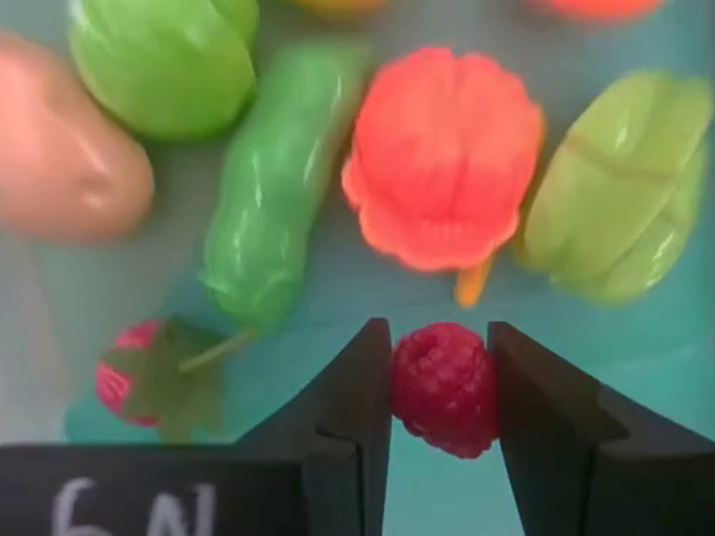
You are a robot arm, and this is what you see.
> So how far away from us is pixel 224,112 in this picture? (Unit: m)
0.124 m from the camera.
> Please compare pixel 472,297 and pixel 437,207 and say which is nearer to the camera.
That would be pixel 437,207.
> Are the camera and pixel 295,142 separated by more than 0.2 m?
No
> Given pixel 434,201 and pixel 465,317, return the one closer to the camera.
Closer: pixel 434,201
